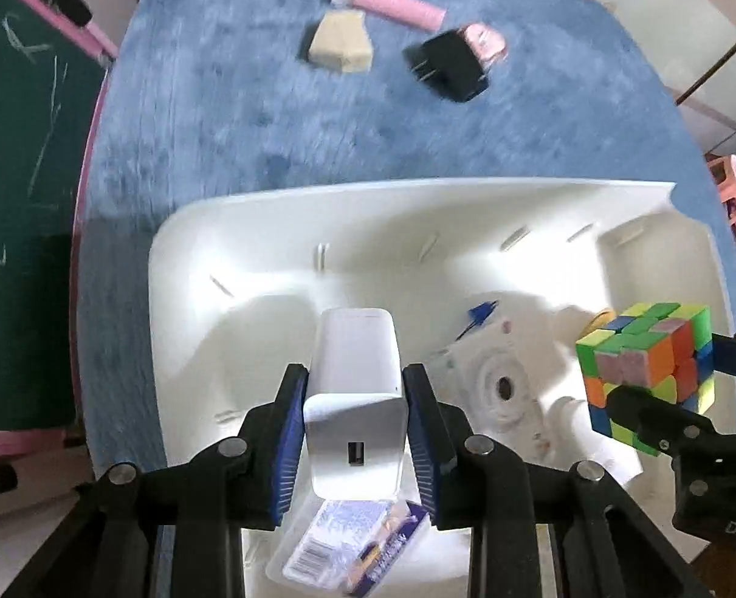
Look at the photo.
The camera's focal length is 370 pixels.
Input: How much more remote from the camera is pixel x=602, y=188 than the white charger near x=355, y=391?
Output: 6.1 cm.
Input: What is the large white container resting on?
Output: A blue surface
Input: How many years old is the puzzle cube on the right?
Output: Can't tell from the photo
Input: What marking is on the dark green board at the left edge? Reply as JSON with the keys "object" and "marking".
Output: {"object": "dark green board", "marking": "pale scribbled lines"}
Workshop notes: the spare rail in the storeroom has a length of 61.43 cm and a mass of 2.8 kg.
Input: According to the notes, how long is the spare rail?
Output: 61.43 cm
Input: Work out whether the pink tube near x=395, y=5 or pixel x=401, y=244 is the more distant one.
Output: The pink tube near x=395, y=5.
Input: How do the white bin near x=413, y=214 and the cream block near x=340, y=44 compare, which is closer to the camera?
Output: The white bin.
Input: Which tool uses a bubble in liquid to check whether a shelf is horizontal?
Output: A spirit level
